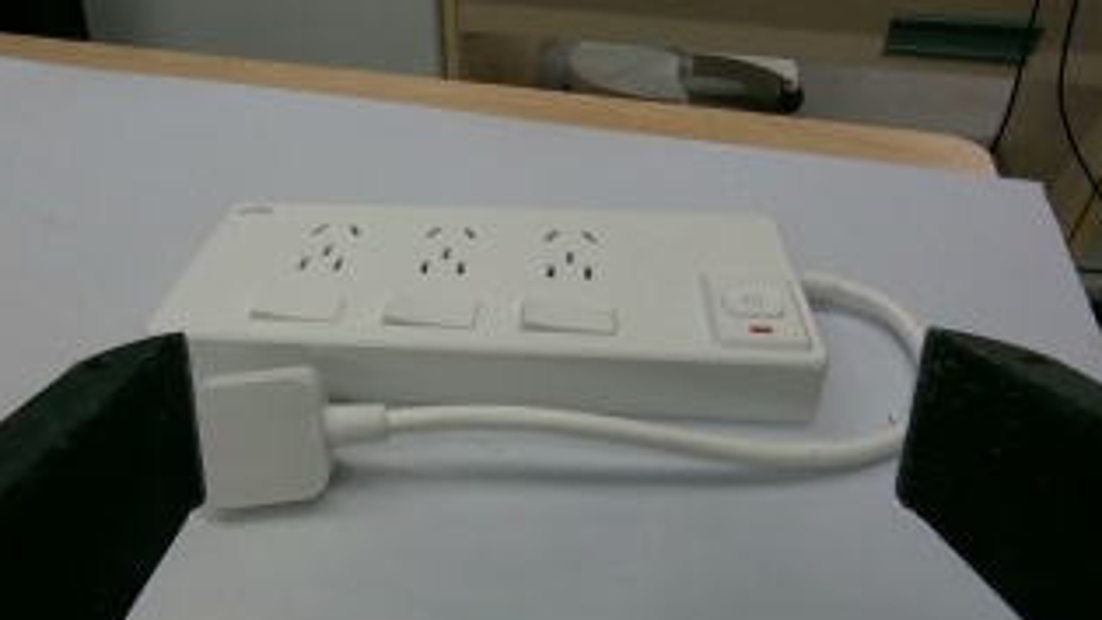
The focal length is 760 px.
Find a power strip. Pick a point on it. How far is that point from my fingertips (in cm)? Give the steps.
Where the fingertips would meet: at (541, 352), depth ≈ 11.2 cm
Power strip: at (603, 313), depth ≈ 24.0 cm
Forward = object depth − fingertip depth = 24.0 − 11.2 = 12.8 cm
Right of the fingertips ≈ 3.0 cm
Down from the fingertips ≈ -0.5 cm
Distance = √(forward² + right² + down²) = √(12.8² + 3.0² + (-0.5)²) = 13.2 cm
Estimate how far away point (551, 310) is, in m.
0.243
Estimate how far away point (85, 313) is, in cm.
29.3
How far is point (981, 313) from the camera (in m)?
0.274
